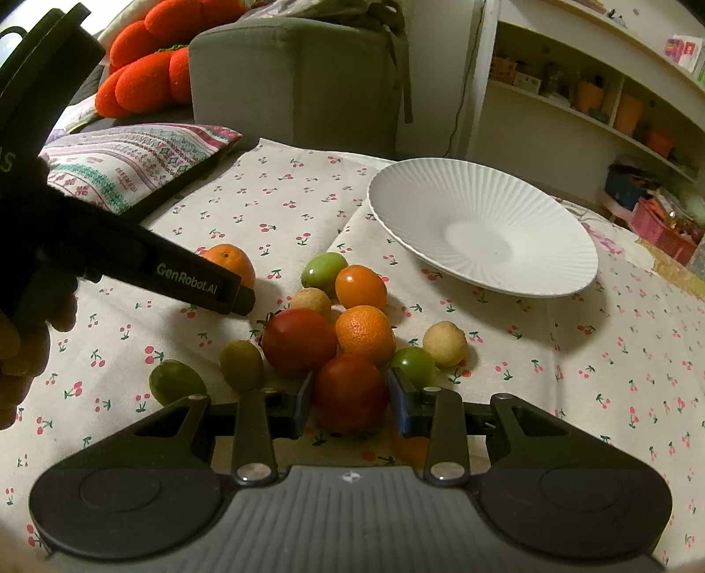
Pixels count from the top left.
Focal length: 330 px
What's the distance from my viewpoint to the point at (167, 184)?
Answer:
30.8cm
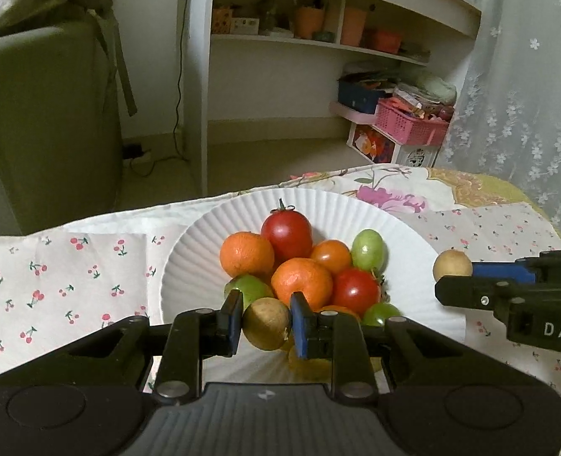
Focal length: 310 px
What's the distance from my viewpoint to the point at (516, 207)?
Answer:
42.1cm
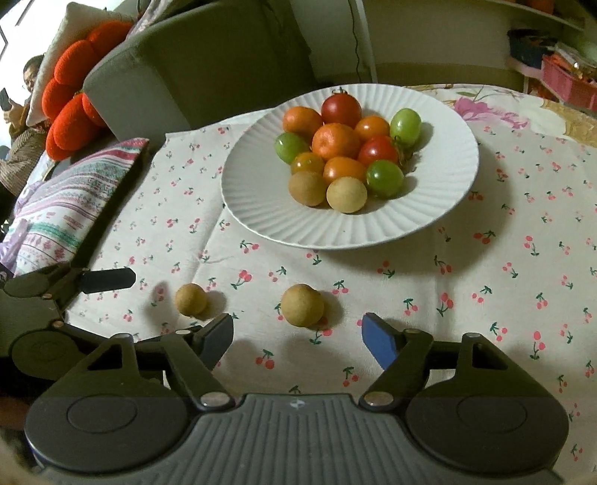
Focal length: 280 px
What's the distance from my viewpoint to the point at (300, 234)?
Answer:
17.3cm
